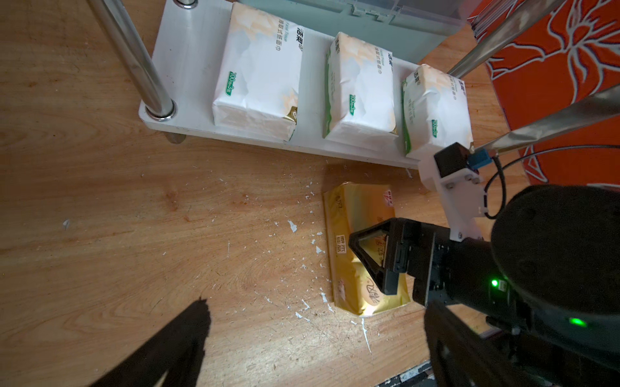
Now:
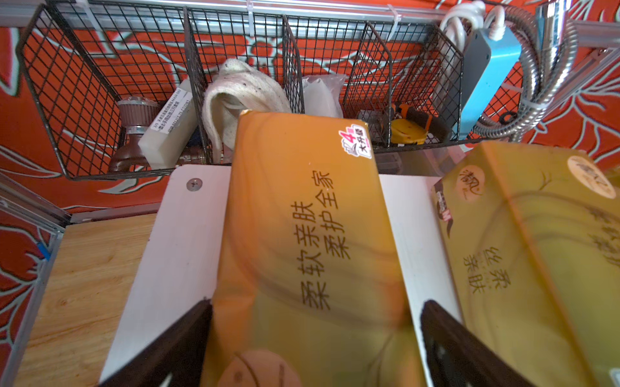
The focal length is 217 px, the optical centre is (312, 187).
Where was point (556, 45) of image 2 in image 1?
out of view
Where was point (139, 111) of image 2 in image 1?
out of view
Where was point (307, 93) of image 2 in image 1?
out of view
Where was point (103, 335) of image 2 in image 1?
out of view
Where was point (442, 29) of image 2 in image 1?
out of view
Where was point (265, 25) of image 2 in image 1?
out of view
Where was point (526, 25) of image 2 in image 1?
out of view
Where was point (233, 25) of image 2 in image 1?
out of view
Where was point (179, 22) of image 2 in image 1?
out of view
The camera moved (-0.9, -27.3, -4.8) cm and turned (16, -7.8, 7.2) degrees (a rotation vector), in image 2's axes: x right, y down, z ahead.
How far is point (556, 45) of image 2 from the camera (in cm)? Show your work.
In image 1: out of view, so can't triangulate
Estimated depth ≈ 22.1 cm
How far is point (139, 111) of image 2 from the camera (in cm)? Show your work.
In image 1: out of view, so can't triangulate
Estimated depth ≈ 23.2 cm
